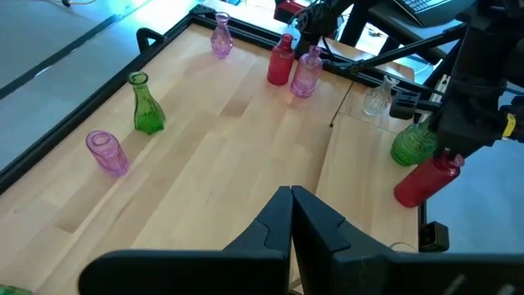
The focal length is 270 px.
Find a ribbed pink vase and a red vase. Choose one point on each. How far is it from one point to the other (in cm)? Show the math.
Ribbed pink vase: pixel (102, 143), depth: about 44.4 cm
Red vase: pixel (282, 53), depth: about 65.9 cm
Gap in the image plane: about 39.3 cm
Depth gap = 65.9 - 44.4 = 21.5 cm
Straight-line distance = sqrt(gap in the image plane^2 + depth gap^2) = sqrt(39.3^2 + 21.5^2) = 44.8 cm
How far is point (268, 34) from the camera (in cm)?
82.5
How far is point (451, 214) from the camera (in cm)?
157.3
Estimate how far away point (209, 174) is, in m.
0.529
